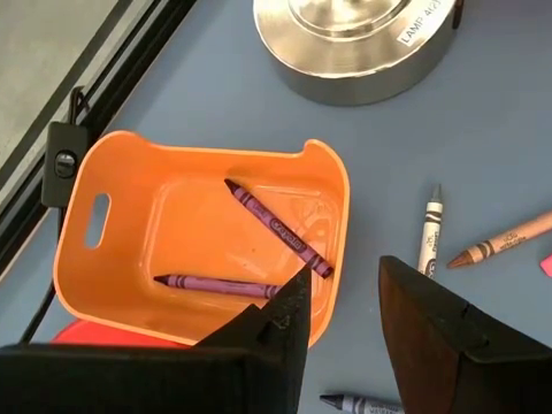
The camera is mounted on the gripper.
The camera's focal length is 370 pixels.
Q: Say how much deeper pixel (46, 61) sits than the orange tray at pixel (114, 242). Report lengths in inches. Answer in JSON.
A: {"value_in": 55.5}
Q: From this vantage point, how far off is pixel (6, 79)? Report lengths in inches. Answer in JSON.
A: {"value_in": 67.2}
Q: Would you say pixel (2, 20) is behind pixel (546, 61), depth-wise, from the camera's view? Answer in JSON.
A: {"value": true}
